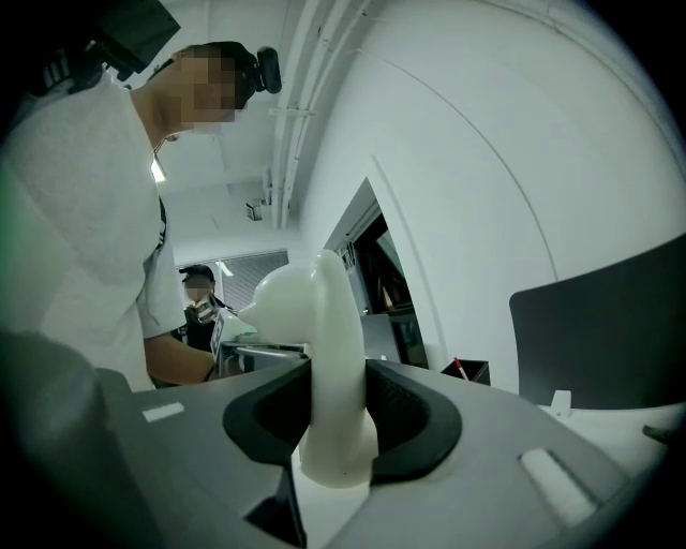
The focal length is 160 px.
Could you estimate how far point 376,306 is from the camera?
4.821ft

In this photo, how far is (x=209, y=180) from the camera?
199.0 cm

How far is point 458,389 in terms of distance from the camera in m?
0.051

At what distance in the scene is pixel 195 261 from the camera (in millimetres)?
2166

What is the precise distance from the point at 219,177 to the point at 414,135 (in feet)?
9.526

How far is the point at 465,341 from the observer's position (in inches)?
19.84

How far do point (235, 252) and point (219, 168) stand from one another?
1370 mm

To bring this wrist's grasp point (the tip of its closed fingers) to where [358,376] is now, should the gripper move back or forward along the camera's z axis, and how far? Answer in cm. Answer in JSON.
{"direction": "back", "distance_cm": 1.9}

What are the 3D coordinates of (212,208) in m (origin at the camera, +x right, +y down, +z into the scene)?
(-2.385, -1.212, 2.371)

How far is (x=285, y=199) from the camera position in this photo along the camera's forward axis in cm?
211.7

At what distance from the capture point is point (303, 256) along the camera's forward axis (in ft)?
8.994

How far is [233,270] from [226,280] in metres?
0.187

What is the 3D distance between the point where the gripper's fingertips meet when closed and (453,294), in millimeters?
606

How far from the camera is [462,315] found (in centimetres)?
51.4

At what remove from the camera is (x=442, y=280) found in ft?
1.907

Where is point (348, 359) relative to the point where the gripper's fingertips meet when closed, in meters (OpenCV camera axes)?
(0.010, -0.004, -0.018)

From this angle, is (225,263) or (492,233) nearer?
(492,233)

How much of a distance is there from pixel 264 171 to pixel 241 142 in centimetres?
50.9

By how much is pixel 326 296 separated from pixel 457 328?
0.658 meters

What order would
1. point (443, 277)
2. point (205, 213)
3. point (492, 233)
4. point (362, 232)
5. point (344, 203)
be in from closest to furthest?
point (492, 233) → point (443, 277) → point (344, 203) → point (362, 232) → point (205, 213)

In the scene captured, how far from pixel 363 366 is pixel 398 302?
1.516 meters

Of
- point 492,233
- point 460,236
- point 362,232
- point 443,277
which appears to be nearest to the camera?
point 492,233

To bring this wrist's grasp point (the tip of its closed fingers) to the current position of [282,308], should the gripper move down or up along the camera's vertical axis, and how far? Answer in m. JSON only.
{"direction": "up", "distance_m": 0.031}

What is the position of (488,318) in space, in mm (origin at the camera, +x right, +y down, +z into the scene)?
(483, 147, 426)

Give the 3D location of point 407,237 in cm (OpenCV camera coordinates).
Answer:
(28.7, -16.7, 68.6)

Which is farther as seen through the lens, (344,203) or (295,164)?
(295,164)

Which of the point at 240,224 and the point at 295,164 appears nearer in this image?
the point at 295,164
